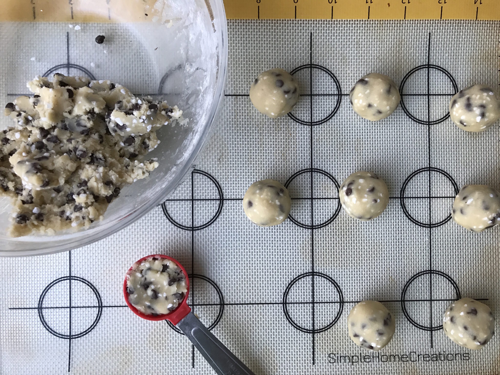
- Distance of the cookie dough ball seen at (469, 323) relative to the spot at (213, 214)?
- About 18.5 cm.
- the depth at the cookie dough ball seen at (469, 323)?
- About 30.6 cm.
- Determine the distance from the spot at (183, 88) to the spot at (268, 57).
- About 6.6 cm.
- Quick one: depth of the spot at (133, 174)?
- About 26.2 cm.
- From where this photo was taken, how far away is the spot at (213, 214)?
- About 32.0 cm.
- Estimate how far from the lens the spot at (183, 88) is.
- About 29.7 cm.
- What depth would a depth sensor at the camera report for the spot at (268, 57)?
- About 32.1 cm.
